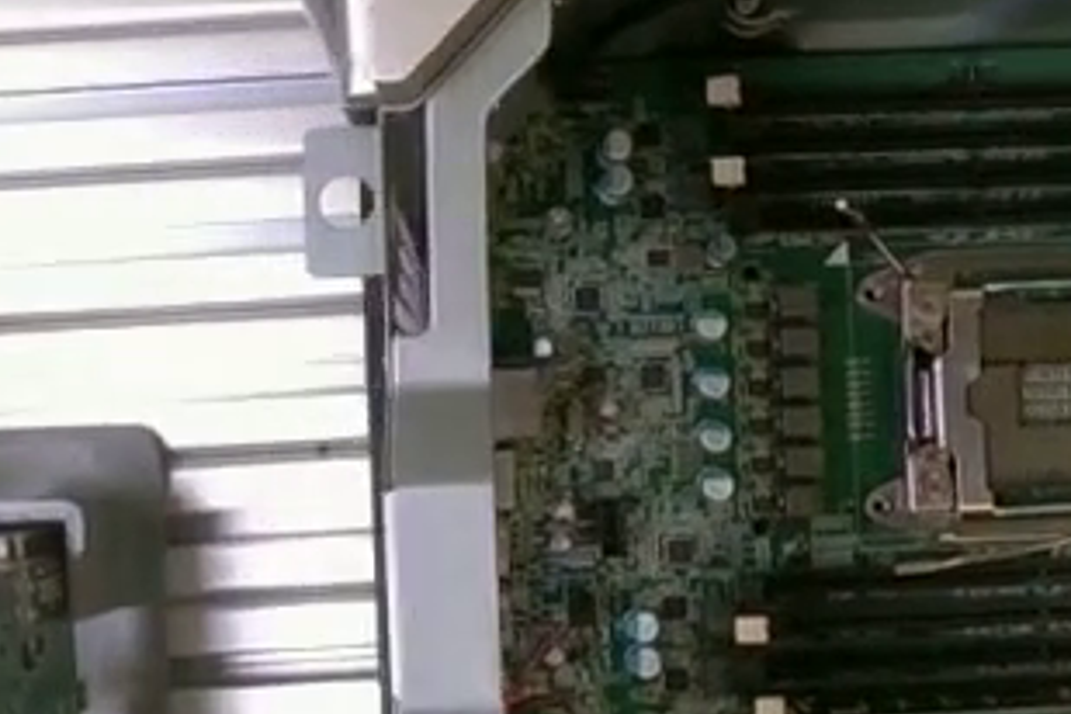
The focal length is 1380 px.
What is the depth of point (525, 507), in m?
0.35
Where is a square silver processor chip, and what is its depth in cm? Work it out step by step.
Position in the image: (1058, 358)
Opposite edges: (1049, 252), (1057, 529)
Size in the image = √((1057 − 1049)² + (529 − 252)²) = 277 px
True size ≈ 7.2 cm
Depth = focal length × true size / size in the image = 1380 × 7.2 / 277 = 35.9 cm
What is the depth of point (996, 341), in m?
0.35
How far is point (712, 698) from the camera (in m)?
0.36
